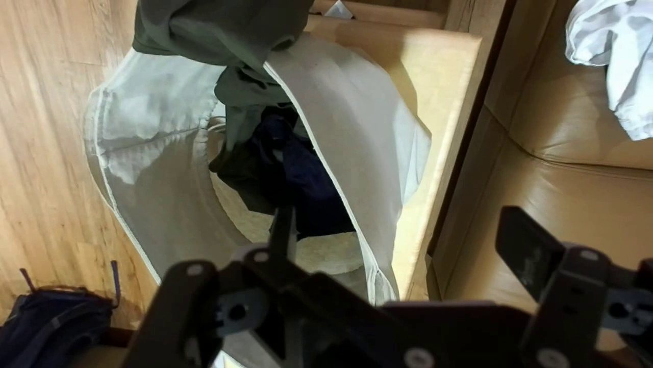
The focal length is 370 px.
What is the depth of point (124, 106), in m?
0.431
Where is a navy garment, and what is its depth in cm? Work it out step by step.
Pixel: (296, 180)
Edge pixels: (261, 121), (322, 235)
Span in pixels = sqrt((322 - 261)^2 + (235 - 121)^2) = 129 px
Actual span ≈ 24.2 cm
Depth = focal length * actual span / span in pixels = 370 * 24.2 / 129 = 69.4 cm
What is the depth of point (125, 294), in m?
1.723
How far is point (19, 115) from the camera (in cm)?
130.7
